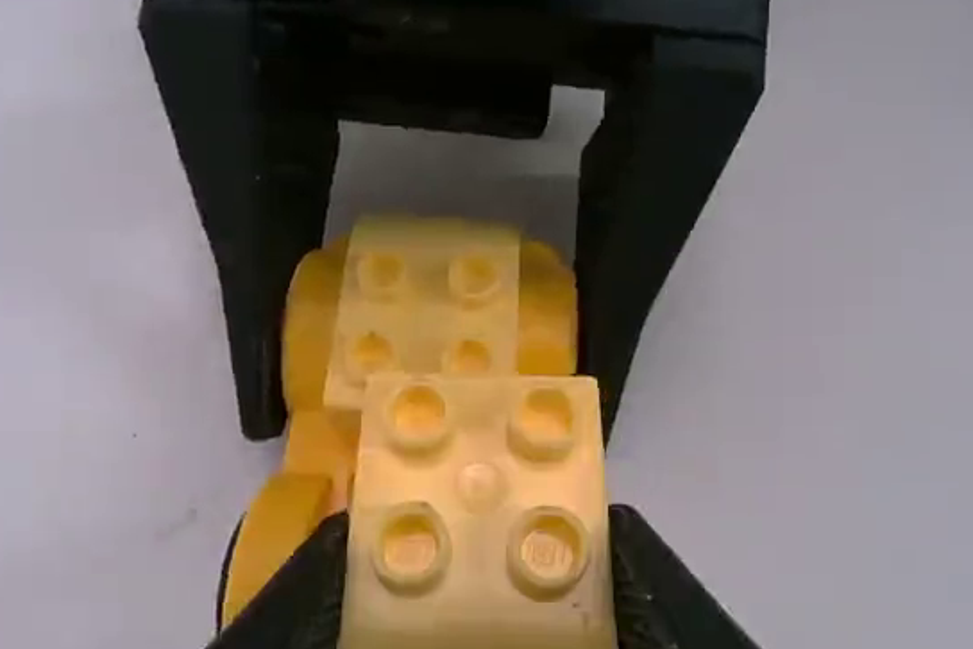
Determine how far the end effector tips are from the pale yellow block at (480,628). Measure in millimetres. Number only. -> 16
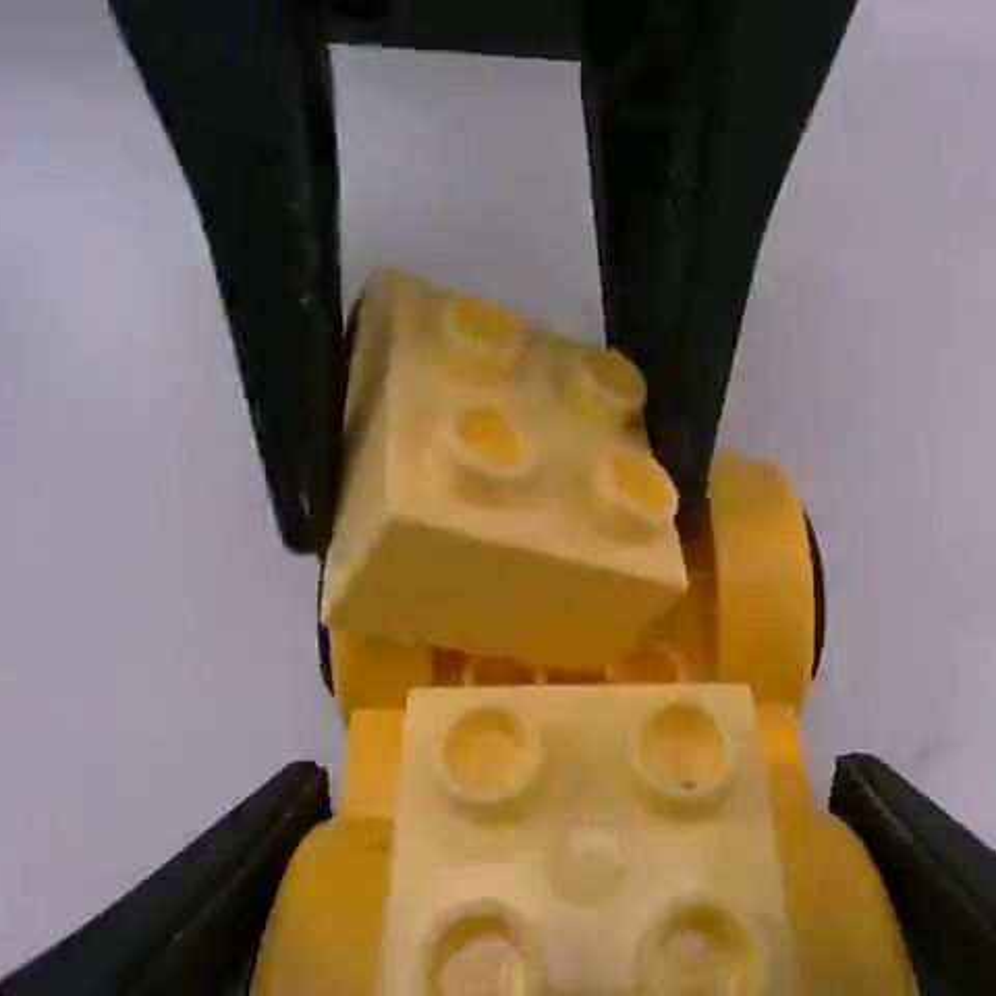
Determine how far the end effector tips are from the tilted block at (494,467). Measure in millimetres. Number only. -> 43
